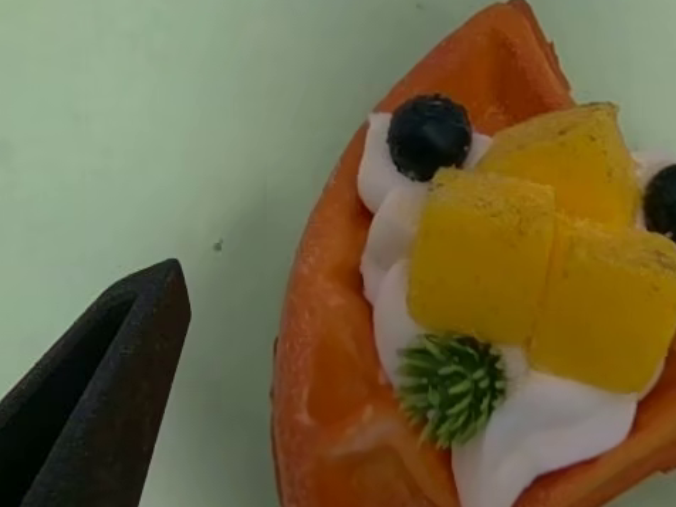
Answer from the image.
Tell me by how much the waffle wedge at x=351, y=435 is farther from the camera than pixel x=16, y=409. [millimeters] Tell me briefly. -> Something like 45 mm.
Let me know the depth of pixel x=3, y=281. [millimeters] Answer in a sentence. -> It's about 190 mm away.
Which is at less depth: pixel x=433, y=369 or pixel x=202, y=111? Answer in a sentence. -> Pixel x=433, y=369 is closer to the camera.
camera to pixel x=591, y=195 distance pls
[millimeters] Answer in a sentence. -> Its depth is about 124 mm.
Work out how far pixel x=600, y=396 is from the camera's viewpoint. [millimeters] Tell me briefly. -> Estimated at 124 mm.
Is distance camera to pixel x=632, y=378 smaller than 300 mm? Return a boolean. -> True
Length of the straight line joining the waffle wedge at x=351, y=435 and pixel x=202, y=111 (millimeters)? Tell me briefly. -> Roughly 84 mm in a straight line.
